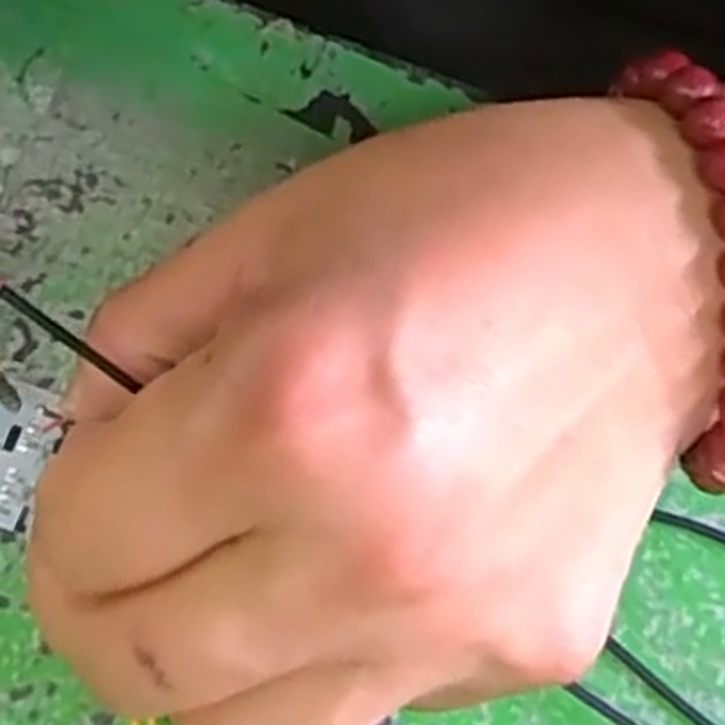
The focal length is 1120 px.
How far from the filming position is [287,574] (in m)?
0.14

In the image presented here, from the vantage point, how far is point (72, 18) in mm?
221

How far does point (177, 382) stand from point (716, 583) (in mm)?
108

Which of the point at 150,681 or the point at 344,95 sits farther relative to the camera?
the point at 344,95

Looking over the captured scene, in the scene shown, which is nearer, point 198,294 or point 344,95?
point 198,294

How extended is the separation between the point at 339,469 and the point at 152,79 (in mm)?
113

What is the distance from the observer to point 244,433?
0.452ft

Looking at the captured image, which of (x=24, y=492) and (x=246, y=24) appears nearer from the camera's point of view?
(x=24, y=492)

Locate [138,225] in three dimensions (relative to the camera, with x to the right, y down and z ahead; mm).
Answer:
(-43, -26, 210)

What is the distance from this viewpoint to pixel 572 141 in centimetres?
16.4

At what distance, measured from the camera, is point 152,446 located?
144 mm

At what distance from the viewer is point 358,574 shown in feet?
0.46

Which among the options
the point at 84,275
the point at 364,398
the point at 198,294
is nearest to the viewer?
the point at 364,398

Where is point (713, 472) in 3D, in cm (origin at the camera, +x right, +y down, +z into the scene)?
(5.6, 1.7, 18.3)

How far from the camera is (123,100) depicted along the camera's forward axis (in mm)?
216

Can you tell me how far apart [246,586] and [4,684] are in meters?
0.07

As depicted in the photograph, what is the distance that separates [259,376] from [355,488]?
0.02 meters

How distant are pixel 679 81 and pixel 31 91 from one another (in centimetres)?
12.3

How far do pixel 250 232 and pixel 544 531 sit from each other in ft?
0.21

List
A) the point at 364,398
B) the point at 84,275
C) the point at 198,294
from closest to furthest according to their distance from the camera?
the point at 364,398
the point at 198,294
the point at 84,275

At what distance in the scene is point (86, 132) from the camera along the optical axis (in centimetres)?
21.4

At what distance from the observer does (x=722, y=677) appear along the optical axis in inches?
7.74

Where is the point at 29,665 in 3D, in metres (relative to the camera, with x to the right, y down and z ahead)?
(-0.056, 0.050, 0.187)
